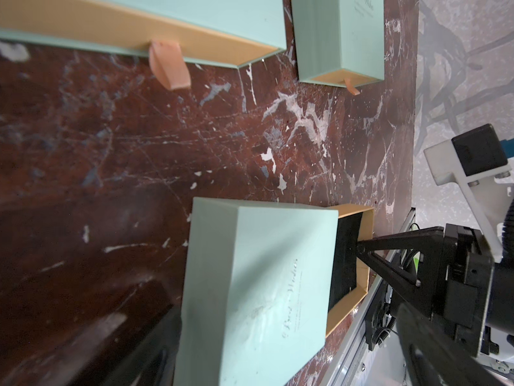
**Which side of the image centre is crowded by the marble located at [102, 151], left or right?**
left

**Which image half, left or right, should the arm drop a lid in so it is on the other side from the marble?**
right

